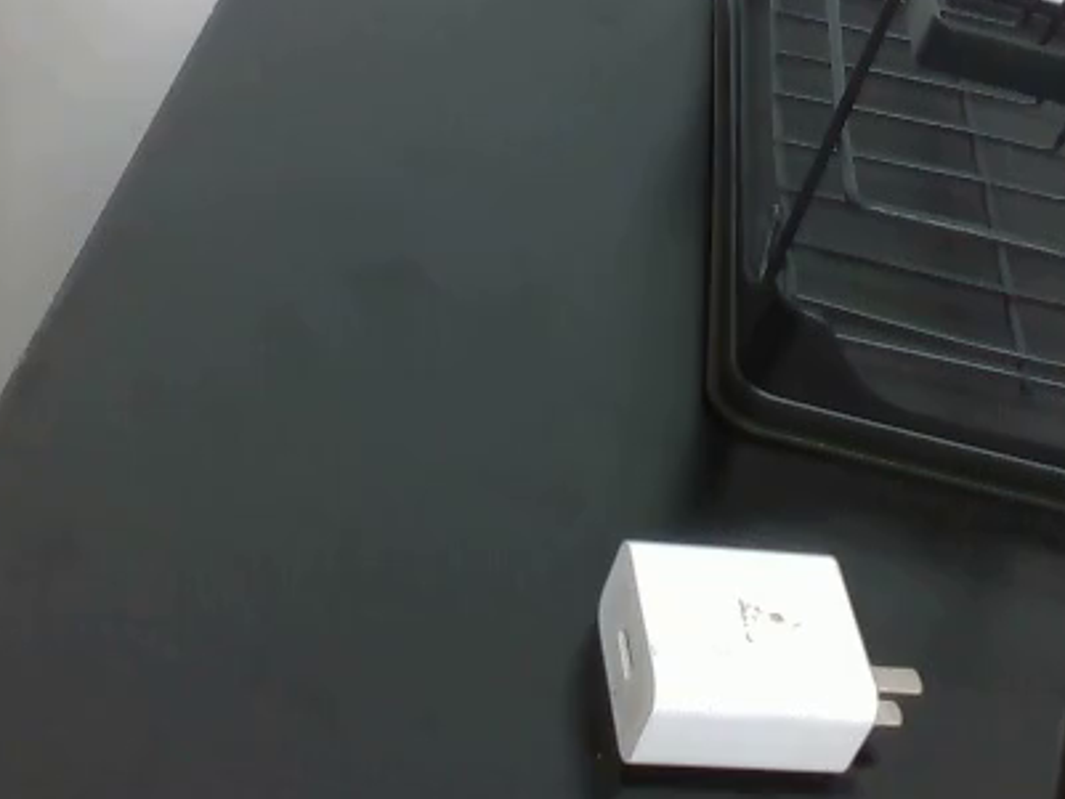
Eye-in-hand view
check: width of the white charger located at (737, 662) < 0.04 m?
no
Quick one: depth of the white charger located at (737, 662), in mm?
354 mm
